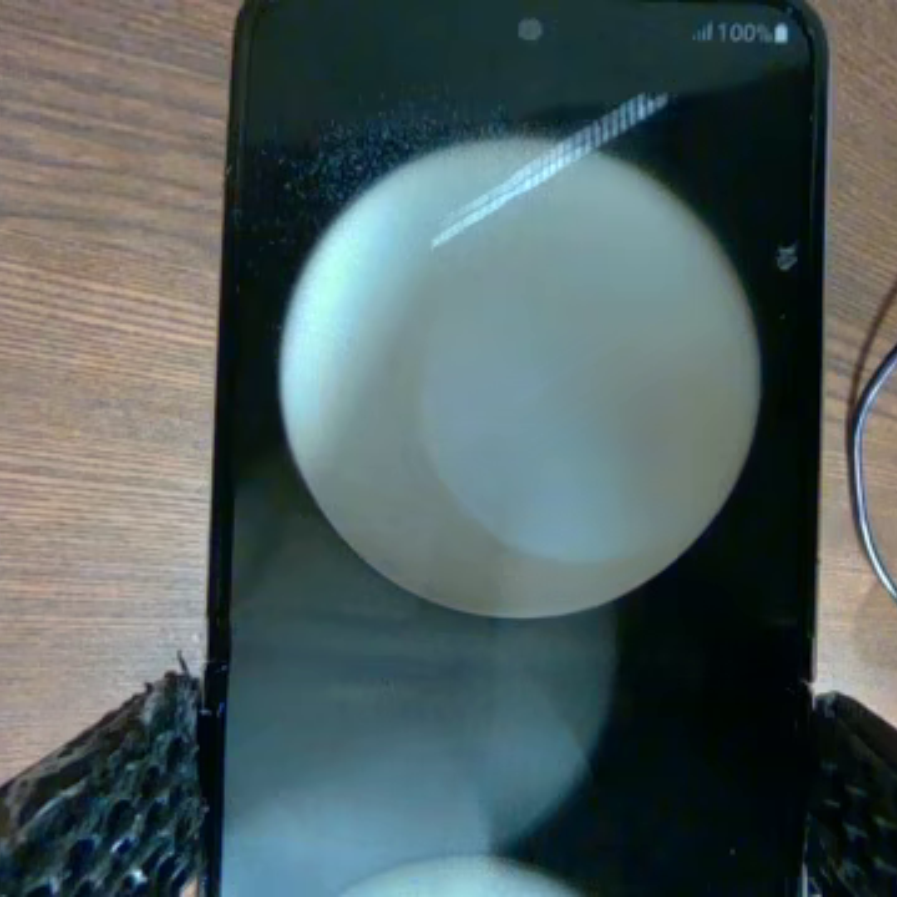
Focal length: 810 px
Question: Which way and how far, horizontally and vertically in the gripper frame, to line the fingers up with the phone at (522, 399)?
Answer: 0.1 cm to the right, then 3.9 cm up

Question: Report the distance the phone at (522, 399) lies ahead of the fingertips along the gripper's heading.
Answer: approximately 0.9 cm

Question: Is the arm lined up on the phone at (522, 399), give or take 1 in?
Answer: no

